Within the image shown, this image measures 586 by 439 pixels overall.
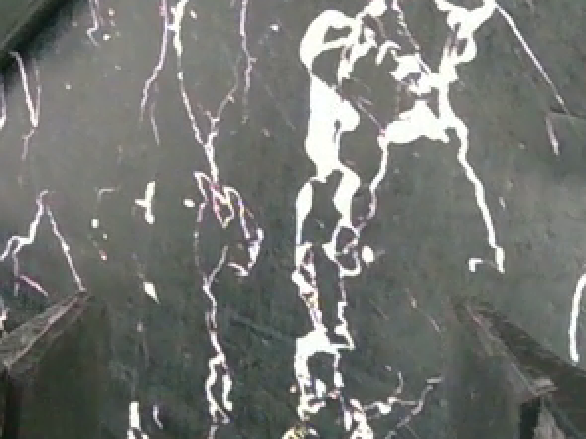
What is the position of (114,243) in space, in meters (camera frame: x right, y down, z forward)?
(-0.069, 0.009, 0.334)

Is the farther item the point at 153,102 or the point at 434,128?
the point at 153,102

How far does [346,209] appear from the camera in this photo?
0.27m

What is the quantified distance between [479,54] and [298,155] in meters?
0.07

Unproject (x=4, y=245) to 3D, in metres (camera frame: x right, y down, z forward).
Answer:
(-0.123, 0.011, 0.373)

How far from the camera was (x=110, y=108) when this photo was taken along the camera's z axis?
1.037 feet

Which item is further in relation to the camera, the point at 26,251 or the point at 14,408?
the point at 26,251

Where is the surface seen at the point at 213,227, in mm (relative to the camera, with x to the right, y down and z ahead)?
(-28, 3, 302)

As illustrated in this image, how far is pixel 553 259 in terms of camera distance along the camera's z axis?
0.23 m

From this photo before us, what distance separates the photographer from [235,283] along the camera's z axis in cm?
30.3

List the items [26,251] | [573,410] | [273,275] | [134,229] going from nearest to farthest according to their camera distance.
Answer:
1. [573,410]
2. [273,275]
3. [134,229]
4. [26,251]

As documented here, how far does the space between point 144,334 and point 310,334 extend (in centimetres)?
8.0

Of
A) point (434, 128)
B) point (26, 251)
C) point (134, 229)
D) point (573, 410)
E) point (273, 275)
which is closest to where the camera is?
point (573, 410)

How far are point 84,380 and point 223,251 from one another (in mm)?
163

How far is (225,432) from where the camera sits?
324 millimetres

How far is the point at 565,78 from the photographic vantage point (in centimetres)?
22.0

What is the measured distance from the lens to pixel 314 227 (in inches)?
10.93

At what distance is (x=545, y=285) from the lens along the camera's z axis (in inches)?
9.36

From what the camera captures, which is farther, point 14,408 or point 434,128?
point 434,128

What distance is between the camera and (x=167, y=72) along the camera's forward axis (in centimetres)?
29.7

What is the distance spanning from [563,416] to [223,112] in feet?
0.70

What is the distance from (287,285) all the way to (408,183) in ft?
0.20

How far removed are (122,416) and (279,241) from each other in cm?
12.0
